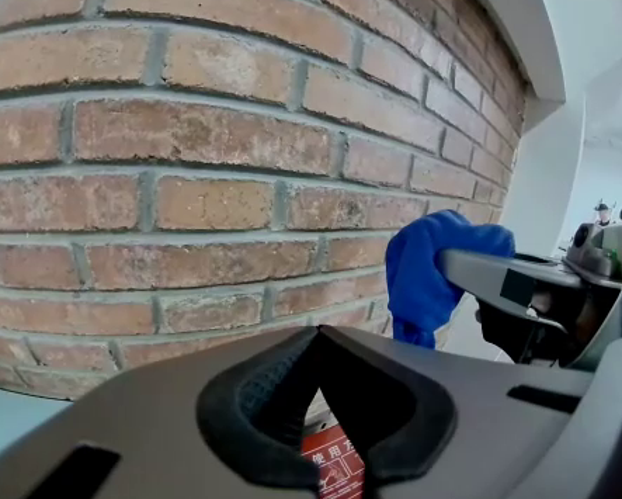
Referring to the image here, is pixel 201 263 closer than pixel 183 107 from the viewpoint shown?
No

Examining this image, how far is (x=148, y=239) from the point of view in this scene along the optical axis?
0.16m

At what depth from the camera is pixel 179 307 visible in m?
0.20

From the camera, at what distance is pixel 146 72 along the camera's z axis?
0.10 meters

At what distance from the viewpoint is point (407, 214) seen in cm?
30.1

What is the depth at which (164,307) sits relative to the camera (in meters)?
0.19

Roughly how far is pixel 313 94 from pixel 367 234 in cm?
18.1

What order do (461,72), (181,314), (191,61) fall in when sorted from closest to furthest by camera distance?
(191,61), (181,314), (461,72)

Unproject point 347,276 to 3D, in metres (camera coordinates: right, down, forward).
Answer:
(0.051, 0.038, 0.293)

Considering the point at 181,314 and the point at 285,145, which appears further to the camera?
the point at 181,314

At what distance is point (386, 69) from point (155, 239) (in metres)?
0.30

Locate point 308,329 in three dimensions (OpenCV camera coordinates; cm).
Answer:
(-0.2, 4.1, 10.5)

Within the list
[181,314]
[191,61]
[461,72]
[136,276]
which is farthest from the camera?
[461,72]

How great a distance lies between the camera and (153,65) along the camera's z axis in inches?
4.10

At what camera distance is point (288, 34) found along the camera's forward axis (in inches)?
5.21

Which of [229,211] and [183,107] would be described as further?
[229,211]

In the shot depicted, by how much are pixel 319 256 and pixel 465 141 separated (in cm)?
34.2

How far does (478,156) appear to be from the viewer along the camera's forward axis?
34.4cm

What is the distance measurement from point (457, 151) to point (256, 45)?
352 millimetres

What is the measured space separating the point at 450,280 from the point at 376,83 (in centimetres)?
21.7

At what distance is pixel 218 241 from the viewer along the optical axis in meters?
0.19

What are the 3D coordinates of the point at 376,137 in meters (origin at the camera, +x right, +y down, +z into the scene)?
(0.077, -0.130, 0.219)

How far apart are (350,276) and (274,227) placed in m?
0.14
